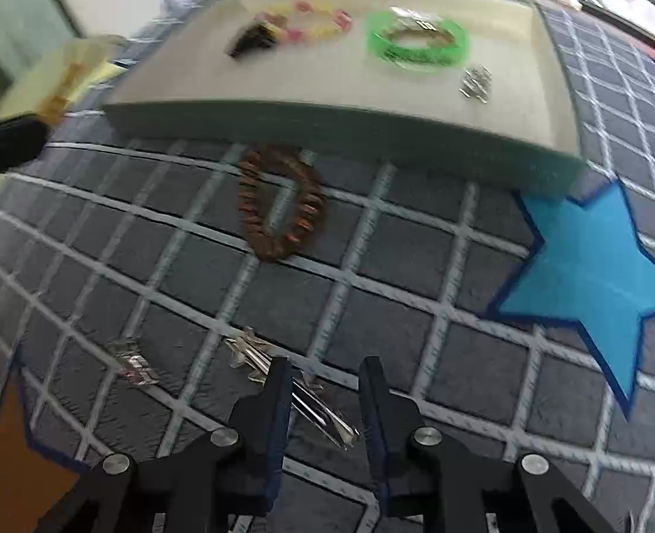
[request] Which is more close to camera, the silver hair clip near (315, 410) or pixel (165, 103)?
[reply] the silver hair clip near (315, 410)
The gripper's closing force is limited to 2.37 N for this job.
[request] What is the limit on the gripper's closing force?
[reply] The closing force is limited to 2.37 N.
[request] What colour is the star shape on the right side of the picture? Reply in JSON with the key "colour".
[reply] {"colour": "blue"}
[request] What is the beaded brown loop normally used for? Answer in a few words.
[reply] Wearing on the wrist
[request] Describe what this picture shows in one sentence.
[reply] A black two-fingered gripper is over a shiny metallic item on a dark checked cloth, with a beaded bracelet nearby and a shallow box of small accessories behind it.
